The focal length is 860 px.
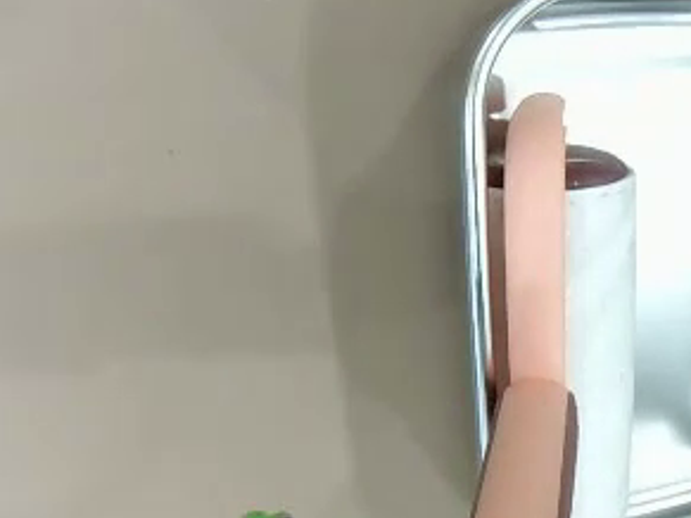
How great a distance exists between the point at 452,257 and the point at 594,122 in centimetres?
5.5

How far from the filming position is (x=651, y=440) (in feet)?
0.876

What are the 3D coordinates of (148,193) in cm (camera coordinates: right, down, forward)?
(-5.2, -1.7, 22.5)

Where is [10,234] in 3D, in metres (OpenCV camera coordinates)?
(-0.091, -0.007, 0.223)

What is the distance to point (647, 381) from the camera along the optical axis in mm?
260

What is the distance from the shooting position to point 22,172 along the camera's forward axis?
219mm

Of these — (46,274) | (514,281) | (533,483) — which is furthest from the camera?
(46,274)

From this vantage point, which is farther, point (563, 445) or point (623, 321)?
point (623, 321)

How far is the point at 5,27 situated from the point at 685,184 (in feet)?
0.644

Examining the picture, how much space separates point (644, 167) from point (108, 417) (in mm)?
171

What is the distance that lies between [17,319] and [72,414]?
0.032 metres

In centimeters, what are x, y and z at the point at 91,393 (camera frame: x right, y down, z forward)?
(-7.3, 3.7, 23.8)

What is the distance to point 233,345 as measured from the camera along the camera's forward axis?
0.787ft

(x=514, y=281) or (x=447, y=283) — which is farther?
(x=447, y=283)

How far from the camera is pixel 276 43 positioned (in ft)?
0.716

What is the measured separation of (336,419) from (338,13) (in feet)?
0.376

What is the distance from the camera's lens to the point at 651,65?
9.01 inches

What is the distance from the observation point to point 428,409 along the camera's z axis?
25.3cm

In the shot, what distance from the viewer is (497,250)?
188 mm

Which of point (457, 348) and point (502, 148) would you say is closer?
point (502, 148)

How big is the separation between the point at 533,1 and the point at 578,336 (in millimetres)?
79

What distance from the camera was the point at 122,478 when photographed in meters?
0.247

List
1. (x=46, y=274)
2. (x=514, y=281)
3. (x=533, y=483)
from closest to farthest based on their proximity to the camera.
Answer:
1. (x=533, y=483)
2. (x=514, y=281)
3. (x=46, y=274)
